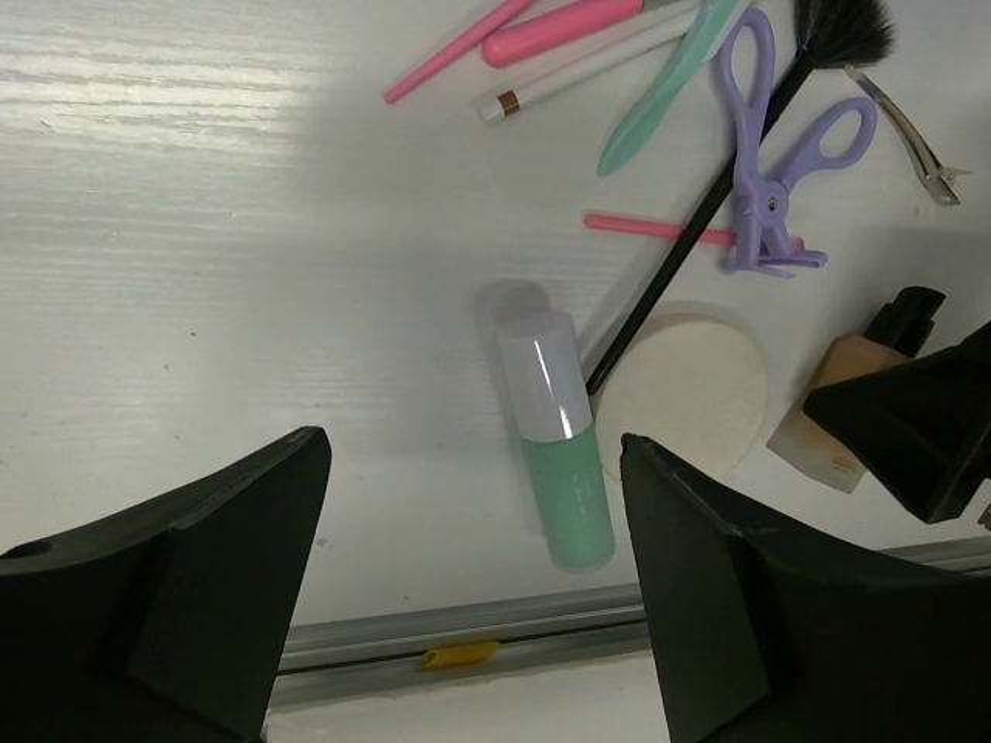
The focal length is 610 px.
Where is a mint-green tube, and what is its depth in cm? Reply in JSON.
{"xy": [565, 468], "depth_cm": 24.9}
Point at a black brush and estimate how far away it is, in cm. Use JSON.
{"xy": [841, 31], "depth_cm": 23.5}
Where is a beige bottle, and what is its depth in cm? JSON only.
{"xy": [895, 336], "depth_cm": 27.5}
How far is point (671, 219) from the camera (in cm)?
25.1
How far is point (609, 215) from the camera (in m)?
0.244
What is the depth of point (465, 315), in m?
0.245
